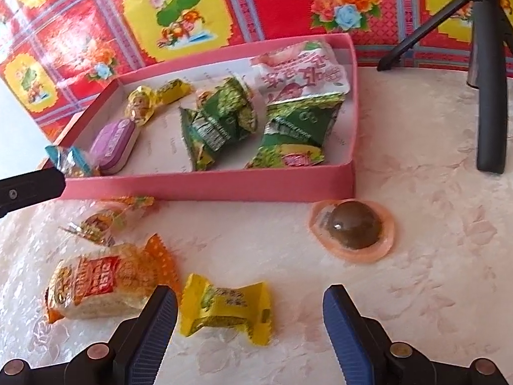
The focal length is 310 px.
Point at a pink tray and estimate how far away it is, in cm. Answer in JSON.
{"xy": [329, 180], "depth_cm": 15.3}
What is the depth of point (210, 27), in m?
0.26
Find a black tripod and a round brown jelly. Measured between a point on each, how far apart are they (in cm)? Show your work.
Black tripod: pixel (489, 139), depth ≈ 14.2 cm
Round brown jelly: pixel (354, 224), depth ≈ 14.6 cm
Offset in the image plane ≈ 10.8 cm
Depth offset = 14.6 − 14.2 = 0.4 cm
Total distance = √(offset in the image plane² + depth offset²) = √(10.8² + 0.4²) = 10.8 cm
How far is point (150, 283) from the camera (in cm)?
16.0
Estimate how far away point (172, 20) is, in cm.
25.9
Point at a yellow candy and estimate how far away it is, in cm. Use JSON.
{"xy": [208, 305], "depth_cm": 13.5}
